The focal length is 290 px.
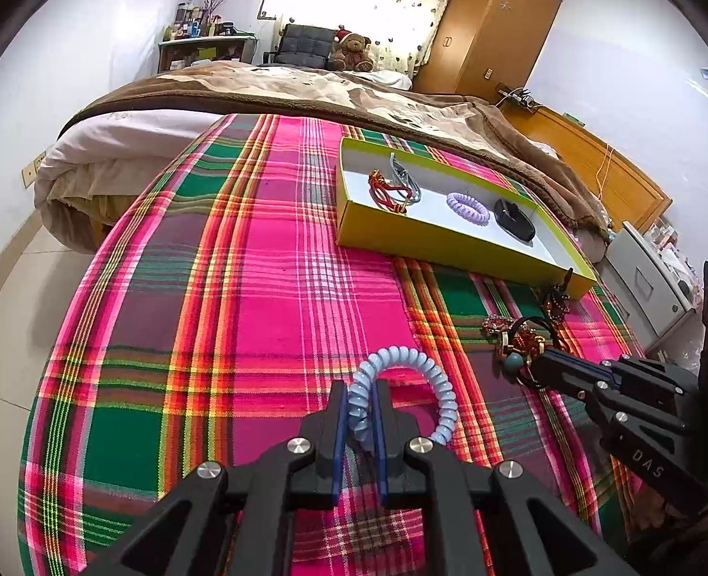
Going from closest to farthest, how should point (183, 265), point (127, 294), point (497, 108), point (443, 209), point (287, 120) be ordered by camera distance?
1. point (127, 294)
2. point (183, 265)
3. point (443, 209)
4. point (287, 120)
5. point (497, 108)

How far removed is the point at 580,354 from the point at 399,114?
1075 millimetres

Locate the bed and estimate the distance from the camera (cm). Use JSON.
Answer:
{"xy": [277, 87], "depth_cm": 80.1}

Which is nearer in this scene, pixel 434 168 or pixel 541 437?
pixel 541 437

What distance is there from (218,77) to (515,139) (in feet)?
4.29

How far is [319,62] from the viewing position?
1836 millimetres

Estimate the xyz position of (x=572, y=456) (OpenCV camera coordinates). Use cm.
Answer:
(14.1, 10.4, 12.5)

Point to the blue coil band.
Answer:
(410,356)

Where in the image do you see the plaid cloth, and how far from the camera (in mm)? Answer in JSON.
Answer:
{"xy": [277, 280], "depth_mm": 163}

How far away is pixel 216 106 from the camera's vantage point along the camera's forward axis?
462mm

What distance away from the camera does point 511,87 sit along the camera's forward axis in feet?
5.23

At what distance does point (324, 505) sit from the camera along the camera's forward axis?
0.203ft

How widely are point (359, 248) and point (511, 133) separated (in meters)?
1.51

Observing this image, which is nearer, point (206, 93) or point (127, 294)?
point (127, 294)

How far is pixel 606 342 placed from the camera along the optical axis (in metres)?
0.23

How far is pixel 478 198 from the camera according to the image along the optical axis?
331 mm

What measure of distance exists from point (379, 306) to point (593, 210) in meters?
1.13

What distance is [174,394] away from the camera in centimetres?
10.2

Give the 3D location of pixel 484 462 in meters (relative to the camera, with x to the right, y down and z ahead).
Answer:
(0.065, 0.085, 0.116)

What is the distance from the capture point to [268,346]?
133 millimetres
